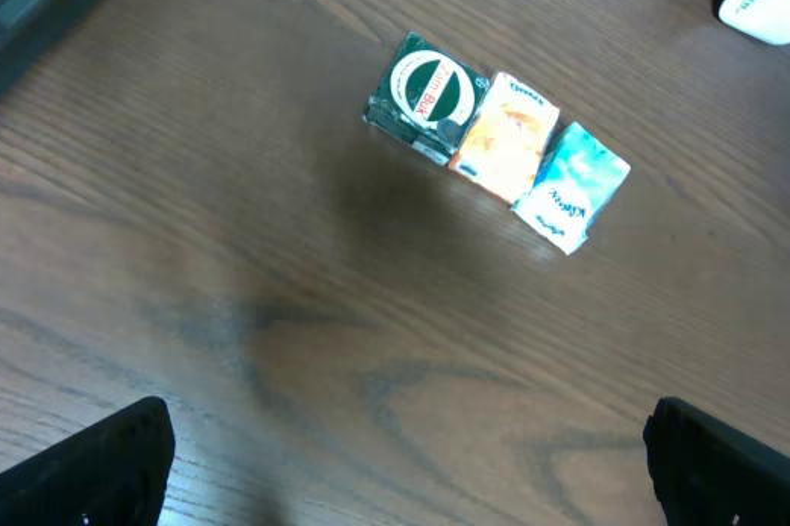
Camera distance of the green packet located at 423,102? Measure in metres.
=> 0.305 m
Ignore everything else; how wide is the green packet located at 423,102? Measure in metres.
=> 0.060 m
